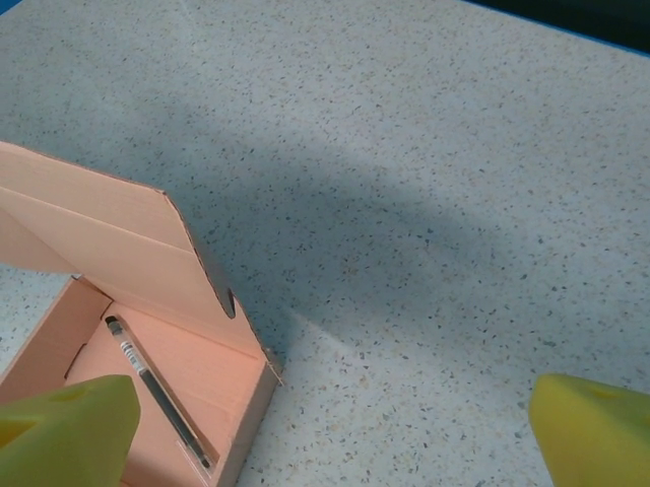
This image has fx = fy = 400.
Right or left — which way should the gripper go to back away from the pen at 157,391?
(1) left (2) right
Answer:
2
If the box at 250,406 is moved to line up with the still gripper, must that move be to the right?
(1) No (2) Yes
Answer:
2
